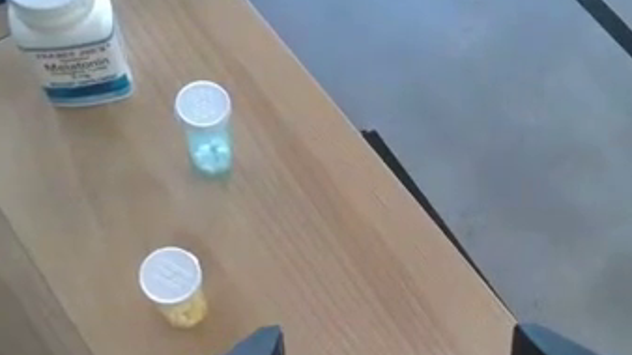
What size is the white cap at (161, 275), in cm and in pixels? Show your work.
Actual size ≈ 2.6 cm
Endpoints: (139, 275), (201, 275)
Size in pixels = 201 − 139 = 62 px
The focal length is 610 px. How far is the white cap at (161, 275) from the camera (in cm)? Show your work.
Distance from the camera = focal length × actual size ÷ size in pixels = 610 × 2.6 ÷ 62 = 25.6 cm
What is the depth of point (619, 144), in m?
1.615
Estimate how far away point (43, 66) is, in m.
0.316
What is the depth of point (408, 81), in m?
1.603
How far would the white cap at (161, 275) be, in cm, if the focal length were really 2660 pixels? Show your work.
Distance from the camera = focal length × actual size ÷ size in pixels = 2660 × 2.6 ÷ 62 = 111.5 cm
